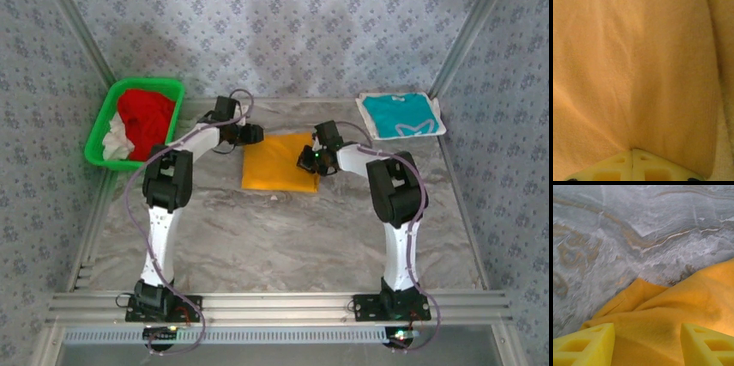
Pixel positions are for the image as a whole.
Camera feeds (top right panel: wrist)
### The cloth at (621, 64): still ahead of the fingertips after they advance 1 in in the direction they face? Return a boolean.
False

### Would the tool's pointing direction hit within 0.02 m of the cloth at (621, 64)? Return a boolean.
False

